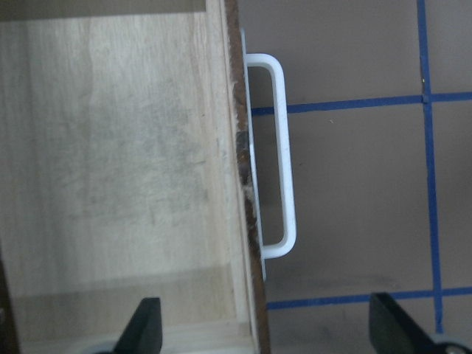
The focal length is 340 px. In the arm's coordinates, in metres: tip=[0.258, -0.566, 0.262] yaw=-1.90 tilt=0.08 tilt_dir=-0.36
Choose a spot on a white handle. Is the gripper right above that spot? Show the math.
White handle: pixel (264, 60)
Where the gripper would land: (254, 253)
Error right in the picture ~ 0.013 m
Error up in the picture ~ 0.148 m
Picture right, in the arm's axes = (cos(yaw), sin(yaw)) = (cos(-1.90), sin(-1.90)) = (-0.323, -0.946)
Picture up, in the arm's axes = (-sin(yaw), cos(yaw)) = (0.946, -0.323)
Move = error right * picture right + error up * picture up = 0.013 * (-0.323, -0.946) + 0.148 * (0.946, -0.323) = (0.136, -0.060) m
Goal = tip + move = (0.258, -0.566) + (0.136, -0.060) = (0.394, -0.626) m
Length of the move = sqrt(0.136**2 + (-0.060)**2) = 0.149 m
Lined up (within 0.02 m)? 0.149 >= 0.02, so no
